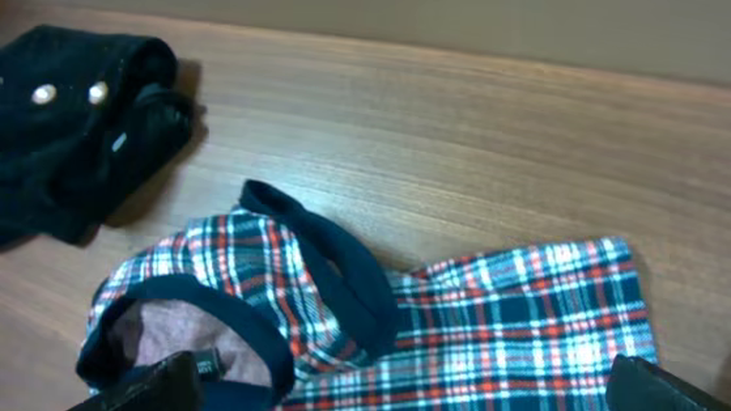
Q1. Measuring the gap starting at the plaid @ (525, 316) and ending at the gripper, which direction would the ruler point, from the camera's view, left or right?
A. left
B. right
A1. A

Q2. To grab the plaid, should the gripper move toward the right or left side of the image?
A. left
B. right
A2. B

